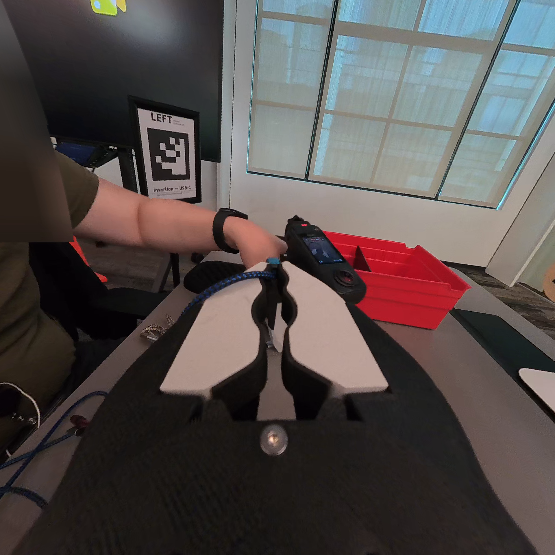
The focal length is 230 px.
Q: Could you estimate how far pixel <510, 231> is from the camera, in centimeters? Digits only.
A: 272.3
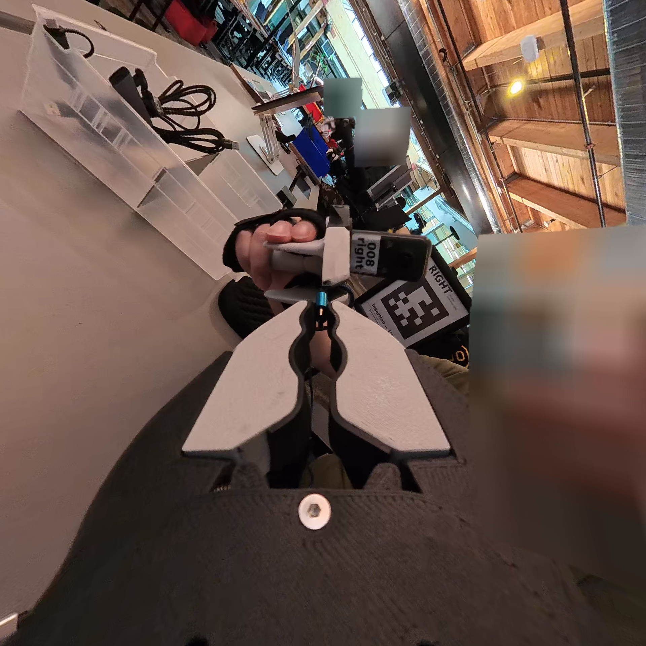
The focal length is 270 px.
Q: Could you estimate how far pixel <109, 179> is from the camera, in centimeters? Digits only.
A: 33.0
